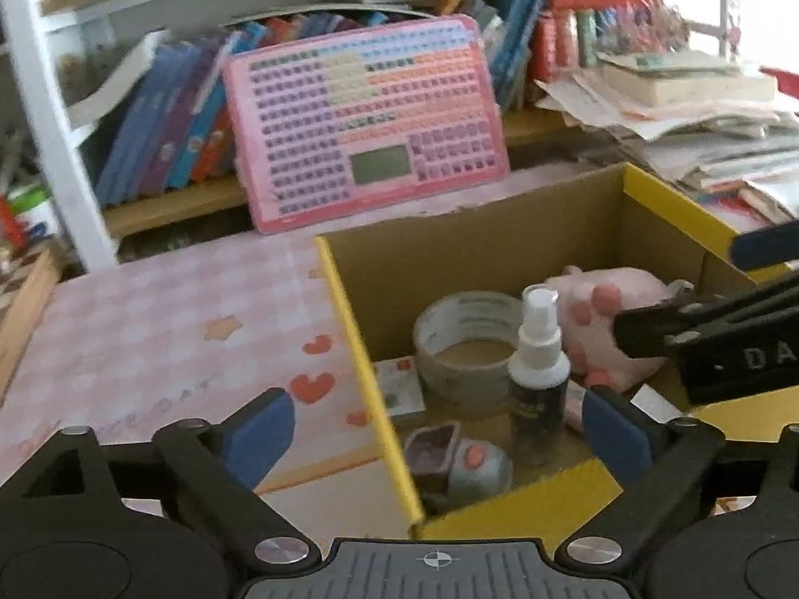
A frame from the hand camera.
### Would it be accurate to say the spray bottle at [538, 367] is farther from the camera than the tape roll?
no

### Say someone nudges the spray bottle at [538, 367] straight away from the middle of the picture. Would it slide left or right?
right

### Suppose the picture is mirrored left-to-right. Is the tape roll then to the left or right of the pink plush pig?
right

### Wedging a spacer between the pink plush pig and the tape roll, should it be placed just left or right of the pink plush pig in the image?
left

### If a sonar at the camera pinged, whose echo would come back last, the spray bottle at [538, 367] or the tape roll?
the tape roll

